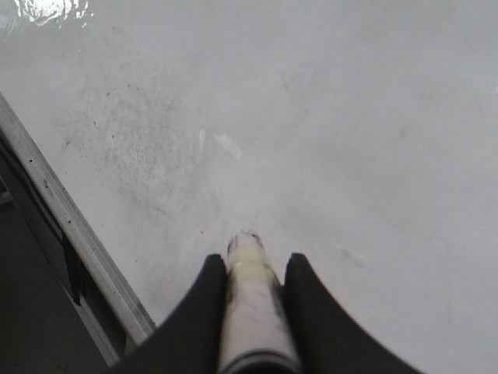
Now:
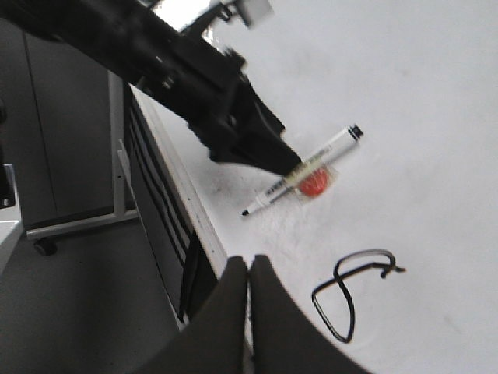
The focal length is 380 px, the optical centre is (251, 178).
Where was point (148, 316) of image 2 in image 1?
[52, 304]
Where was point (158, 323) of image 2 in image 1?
[65, 309]
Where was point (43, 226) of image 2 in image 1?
out of view
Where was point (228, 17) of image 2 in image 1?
moved
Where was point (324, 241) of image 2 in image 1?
[201, 184]
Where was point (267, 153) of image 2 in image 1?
moved
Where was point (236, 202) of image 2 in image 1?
[92, 154]
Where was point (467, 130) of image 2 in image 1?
[347, 23]
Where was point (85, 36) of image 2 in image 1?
moved
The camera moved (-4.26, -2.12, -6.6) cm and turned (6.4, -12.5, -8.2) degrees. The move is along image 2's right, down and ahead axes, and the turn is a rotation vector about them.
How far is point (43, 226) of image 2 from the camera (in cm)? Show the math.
Match in image 1: out of view, so can't triangulate
Depth ≈ 123.0 cm
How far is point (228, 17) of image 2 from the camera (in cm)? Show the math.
Match in image 1: it moved, so can't triangulate
Depth ≈ 27.4 cm
